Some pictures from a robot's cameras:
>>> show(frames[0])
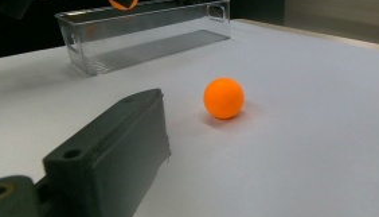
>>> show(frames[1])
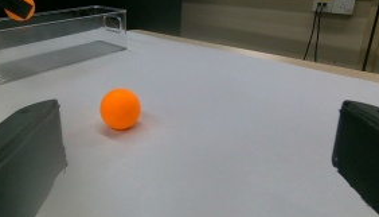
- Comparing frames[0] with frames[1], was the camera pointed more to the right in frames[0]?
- no
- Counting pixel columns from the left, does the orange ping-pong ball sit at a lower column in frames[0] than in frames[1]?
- no
